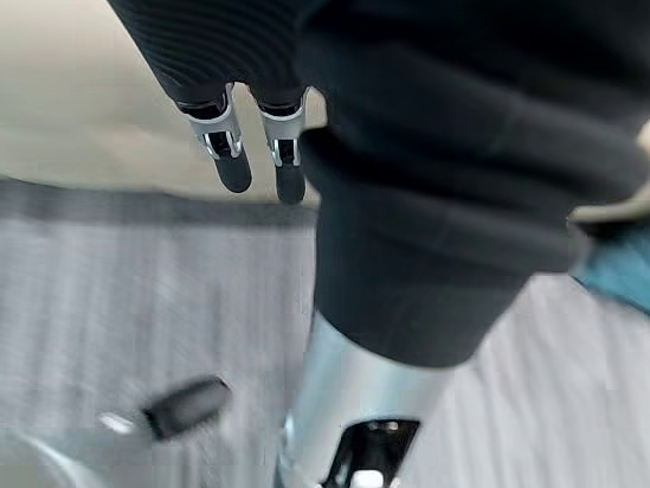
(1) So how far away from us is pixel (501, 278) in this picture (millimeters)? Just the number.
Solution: 81
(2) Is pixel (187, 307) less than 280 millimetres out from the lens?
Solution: no
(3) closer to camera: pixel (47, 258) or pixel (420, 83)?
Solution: pixel (420, 83)
